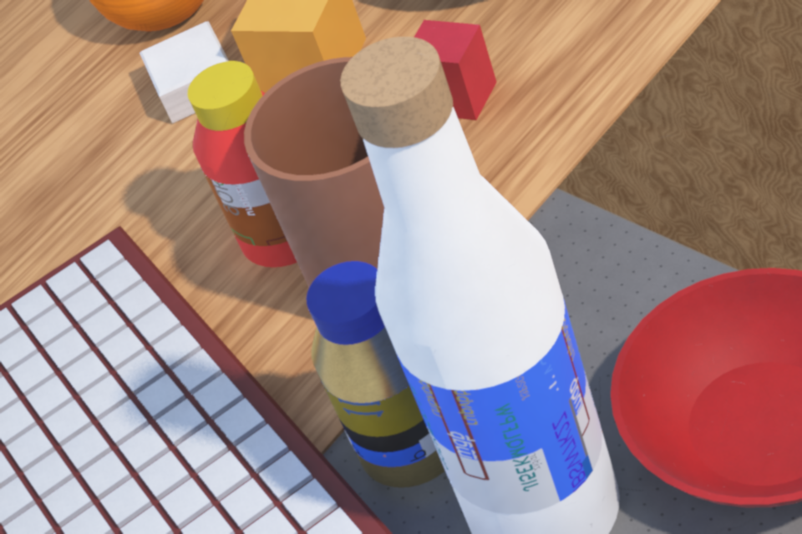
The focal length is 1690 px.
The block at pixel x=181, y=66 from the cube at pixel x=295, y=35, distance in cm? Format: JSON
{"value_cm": 7.4}

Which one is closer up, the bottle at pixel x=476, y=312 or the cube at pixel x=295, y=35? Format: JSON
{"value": "bottle"}

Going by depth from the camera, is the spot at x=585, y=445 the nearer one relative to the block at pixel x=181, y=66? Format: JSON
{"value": true}

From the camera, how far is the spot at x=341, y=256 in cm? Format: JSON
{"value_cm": 70.2}

